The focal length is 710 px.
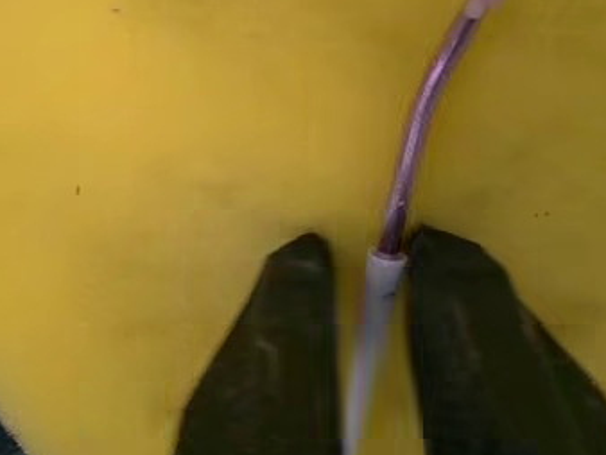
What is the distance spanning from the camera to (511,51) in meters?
0.09

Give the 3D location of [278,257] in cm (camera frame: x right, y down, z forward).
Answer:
(-0.3, 0.3, 8.6)

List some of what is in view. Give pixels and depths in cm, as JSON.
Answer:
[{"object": "brownish-pink candle", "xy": [452, 54], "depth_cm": 8.6}]

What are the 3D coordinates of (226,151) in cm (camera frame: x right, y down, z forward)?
(-1.0, -1.0, 9.5)

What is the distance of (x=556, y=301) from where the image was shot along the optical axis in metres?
0.10

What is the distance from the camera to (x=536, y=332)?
7.4 cm

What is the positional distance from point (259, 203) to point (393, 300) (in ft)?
0.07

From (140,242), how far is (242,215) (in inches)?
0.60

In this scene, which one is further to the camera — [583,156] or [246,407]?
[583,156]

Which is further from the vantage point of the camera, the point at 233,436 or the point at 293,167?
the point at 293,167

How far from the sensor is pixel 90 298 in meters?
0.10

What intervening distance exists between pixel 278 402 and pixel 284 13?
4.8 centimetres

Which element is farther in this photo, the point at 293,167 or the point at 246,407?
the point at 293,167

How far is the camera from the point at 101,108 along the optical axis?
95 mm

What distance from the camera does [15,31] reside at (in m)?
0.09

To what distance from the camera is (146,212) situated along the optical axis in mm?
99

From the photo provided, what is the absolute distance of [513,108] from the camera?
0.09 metres

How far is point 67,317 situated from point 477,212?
0.06 metres
